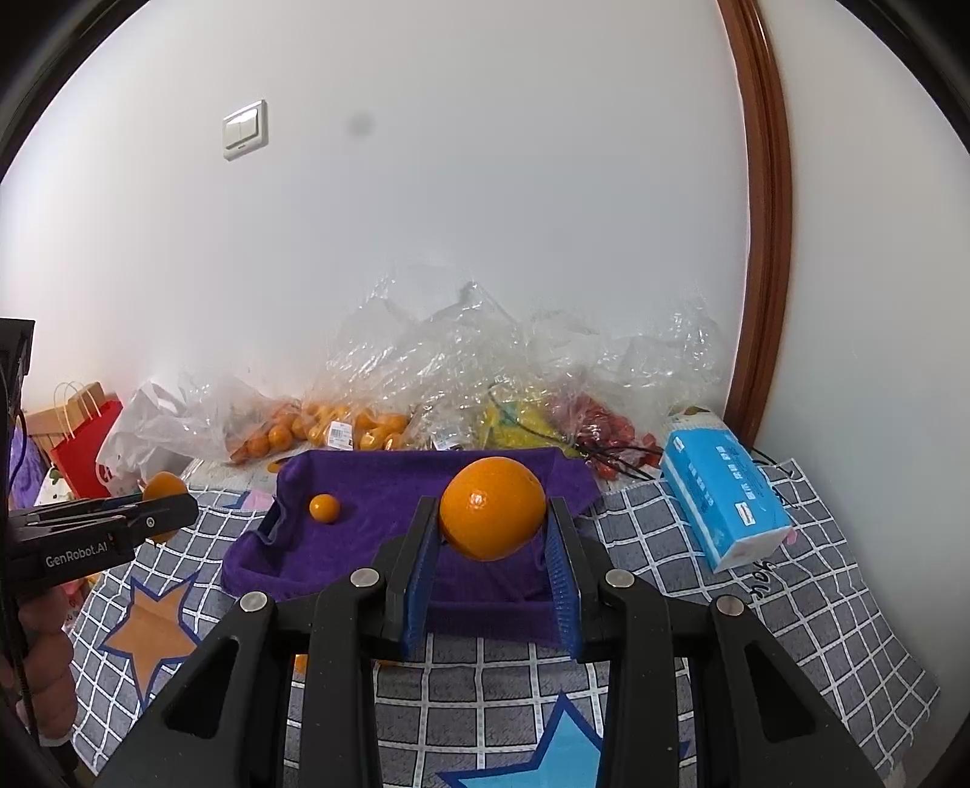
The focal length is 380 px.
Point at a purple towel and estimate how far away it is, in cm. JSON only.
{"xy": [379, 477], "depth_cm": 44.3}
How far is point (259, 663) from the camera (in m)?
0.045
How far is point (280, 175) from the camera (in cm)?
40.7
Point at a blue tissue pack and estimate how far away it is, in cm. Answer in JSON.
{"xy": [735, 515], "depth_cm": 27.6}
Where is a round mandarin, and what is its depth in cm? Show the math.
Location: (493, 504)
Endpoints: (449, 540), (534, 475)
Apparent size = sqrt((534 - 449)**2 + (540 - 475)**2) = 107 px
Physical size ~ 3.1 cm
Depth = focal length * physical size / apparent size = 380 * 3.1 / 107 = 11.0 cm
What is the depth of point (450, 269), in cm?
49.0
